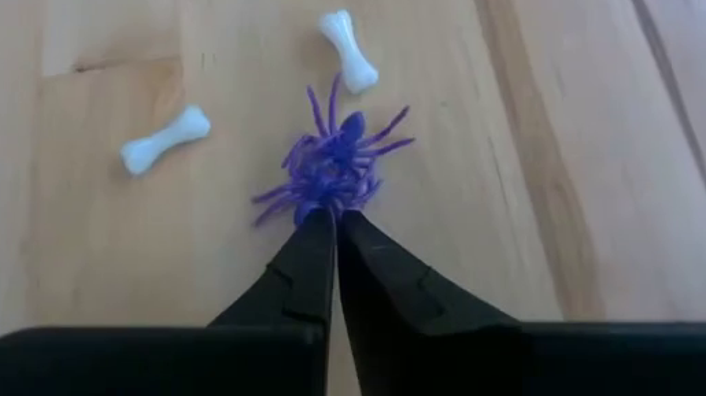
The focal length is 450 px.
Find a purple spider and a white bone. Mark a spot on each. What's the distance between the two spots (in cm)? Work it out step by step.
Purple spider: pixel (335, 184), depth ≈ 11.5 cm
White bone: pixel (188, 128), depth ≈ 12.1 cm
Offset in the image plane ≈ 4.2 cm
Depth offset = 12.1 − 11.5 = 0.6 cm
Straight-line distance = √(offset in the image plane² + depth offset²) = √(4.2² + 0.6²) = 4.2 cm
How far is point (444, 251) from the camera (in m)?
0.111
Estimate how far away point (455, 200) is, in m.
0.114
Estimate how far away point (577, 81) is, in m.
0.120
